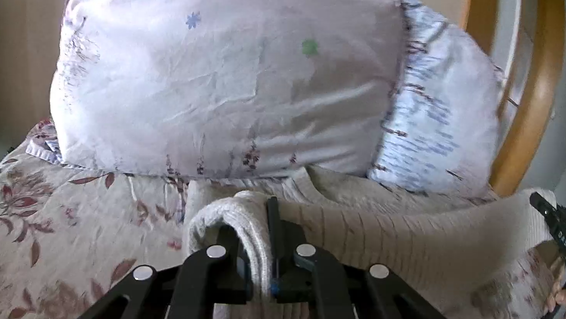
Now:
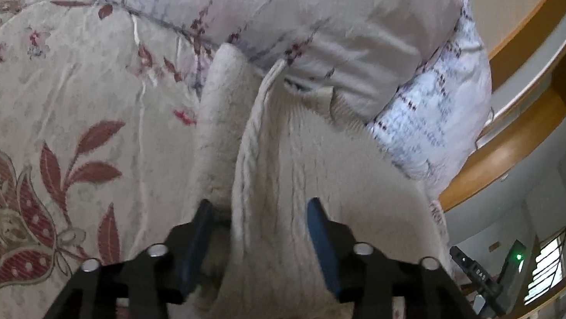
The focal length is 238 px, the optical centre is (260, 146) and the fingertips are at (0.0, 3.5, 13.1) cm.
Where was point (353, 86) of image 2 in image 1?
[323, 157]
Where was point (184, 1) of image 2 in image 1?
[152, 160]
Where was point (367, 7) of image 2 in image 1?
[283, 93]
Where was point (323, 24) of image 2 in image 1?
[256, 129]
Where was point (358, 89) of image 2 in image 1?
[329, 156]
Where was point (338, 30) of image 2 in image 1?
[272, 126]
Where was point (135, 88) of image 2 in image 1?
[139, 235]
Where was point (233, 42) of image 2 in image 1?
[202, 172]
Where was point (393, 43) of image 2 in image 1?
[334, 100]
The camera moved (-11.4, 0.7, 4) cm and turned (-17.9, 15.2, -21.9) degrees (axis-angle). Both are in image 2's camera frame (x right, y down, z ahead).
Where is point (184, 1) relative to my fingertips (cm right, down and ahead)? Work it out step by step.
Same point in image 1: (152, 160)
Lens distortion: large, but it mostly cancels out here
With the camera's turn undone = (152, 160) rotated by (17.9, -15.2, 21.9) degrees = (73, 14)
Disparity in x = 73 - 184 = -111 px
Pixels from centre = 73 - 260 = -187 px
Depth = (focal length * move right - pixels from centre * move ahead) / disparity = (238 * (-11.4) - (-187) * 4) / (-111) = (-2713.2 - (-748)) / (-111) = -1965.2 / (-111) = 17.7 cm
Right of the camera ~ -6.9 cm
Down from the camera ~ -13.1 cm
Offset = (right, down, depth) - fingertips = (-6.9, -13.1, 17.7) - (0.0, 3.5, 13.1) = (-6.9, -16.6, 4.6) cm
If I closed now, would that point be between the fingertips? no
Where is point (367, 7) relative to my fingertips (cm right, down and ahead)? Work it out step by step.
Same point in image 1: (283, 93)
Lens distortion: too large to triangulate
Depth ~ 19.9 cm
Right of the camera ~ 11.1 cm
Down from the camera ~ -14.6 cm
Offset = (right, down, depth) - fingertips = (11.1, -14.6, 19.9) - (0.0, 3.5, 13.1) = (11.1, -18.1, 6.8) cm
If I closed now, would that point be between the fingertips? no
